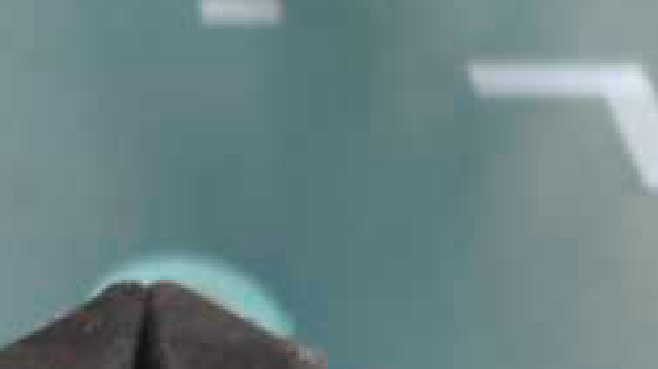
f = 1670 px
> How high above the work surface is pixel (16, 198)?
It's 0.0 cm up.
